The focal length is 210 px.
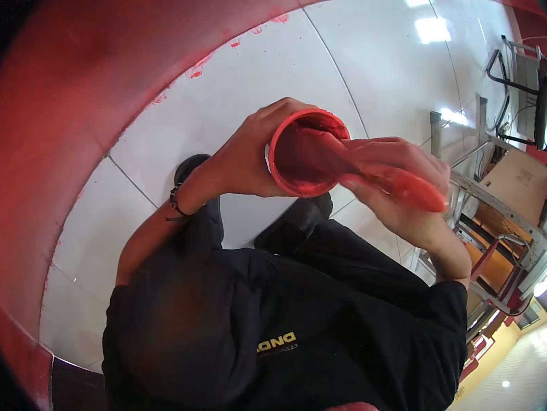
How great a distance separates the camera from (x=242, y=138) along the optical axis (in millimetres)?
218

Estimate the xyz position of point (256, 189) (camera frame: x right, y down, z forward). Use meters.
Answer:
(-0.019, -0.018, 0.230)

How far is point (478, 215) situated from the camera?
86.5cm

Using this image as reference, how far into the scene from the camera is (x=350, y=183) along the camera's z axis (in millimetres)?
149

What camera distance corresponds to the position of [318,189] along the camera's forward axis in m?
0.220

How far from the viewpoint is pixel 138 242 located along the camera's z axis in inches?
10.06

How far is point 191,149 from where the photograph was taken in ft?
1.498

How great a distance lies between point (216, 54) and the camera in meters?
0.367

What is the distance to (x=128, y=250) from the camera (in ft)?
0.859

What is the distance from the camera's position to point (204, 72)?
0.382m
